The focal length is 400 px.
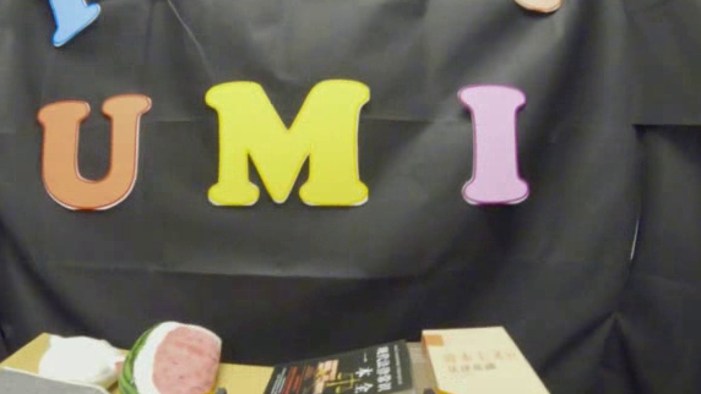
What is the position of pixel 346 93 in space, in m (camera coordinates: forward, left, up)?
(0.861, 0.009, 0.267)

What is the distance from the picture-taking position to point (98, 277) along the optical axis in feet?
2.701

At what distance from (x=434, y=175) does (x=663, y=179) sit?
630 millimetres

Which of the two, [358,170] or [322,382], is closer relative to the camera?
[322,382]

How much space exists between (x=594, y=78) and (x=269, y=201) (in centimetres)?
93.2

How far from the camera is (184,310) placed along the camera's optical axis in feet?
2.784

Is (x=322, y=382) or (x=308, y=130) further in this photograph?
(x=308, y=130)

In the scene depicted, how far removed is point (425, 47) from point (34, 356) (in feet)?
4.118

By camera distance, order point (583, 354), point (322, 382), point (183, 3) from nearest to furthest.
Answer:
point (322, 382)
point (183, 3)
point (583, 354)

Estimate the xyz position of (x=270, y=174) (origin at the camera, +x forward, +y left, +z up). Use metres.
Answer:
(0.859, 0.176, 0.058)

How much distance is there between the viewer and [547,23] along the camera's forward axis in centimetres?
87.5

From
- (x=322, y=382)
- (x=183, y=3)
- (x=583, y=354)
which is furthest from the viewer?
(x=583, y=354)

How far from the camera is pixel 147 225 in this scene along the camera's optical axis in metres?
0.837

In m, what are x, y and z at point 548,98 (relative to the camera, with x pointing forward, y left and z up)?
(0.876, -0.496, 0.290)

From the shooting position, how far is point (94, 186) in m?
0.819

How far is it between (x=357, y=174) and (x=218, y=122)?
33.9cm

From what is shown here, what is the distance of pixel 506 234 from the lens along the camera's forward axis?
0.907 metres

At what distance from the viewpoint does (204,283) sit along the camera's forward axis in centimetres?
85.2

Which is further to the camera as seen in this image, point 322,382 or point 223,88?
point 223,88

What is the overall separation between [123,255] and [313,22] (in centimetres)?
77.7

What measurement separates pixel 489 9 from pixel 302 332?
1040 millimetres

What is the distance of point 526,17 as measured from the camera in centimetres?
87.8

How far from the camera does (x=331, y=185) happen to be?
2.856ft
